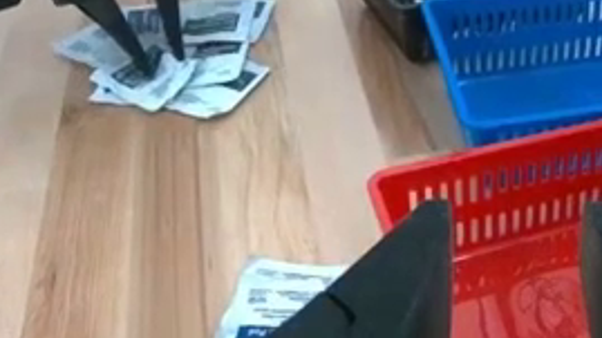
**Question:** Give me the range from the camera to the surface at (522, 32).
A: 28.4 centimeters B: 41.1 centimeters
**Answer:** B

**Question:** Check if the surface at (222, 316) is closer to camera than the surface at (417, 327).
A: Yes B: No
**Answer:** B

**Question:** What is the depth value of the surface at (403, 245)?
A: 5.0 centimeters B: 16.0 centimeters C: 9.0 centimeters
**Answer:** C

